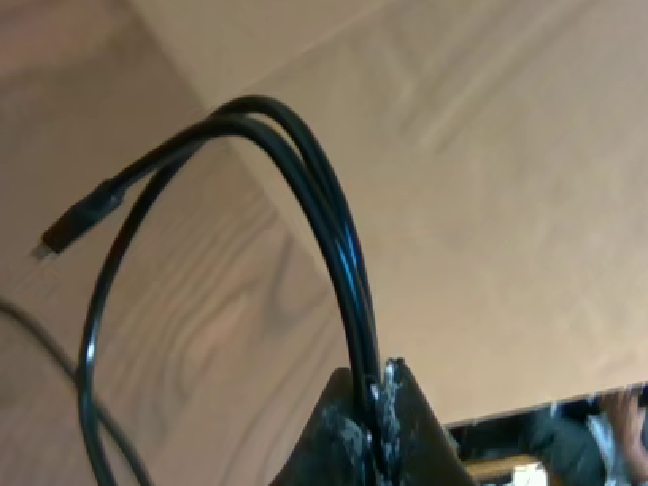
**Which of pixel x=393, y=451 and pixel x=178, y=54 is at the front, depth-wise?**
pixel x=393, y=451

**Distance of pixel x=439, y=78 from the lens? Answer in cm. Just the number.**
35.7

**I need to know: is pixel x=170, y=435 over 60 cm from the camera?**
No.

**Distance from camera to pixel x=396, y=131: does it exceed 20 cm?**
Yes.

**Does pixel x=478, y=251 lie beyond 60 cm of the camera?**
No.

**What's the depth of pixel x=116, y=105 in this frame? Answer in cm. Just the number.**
34.0

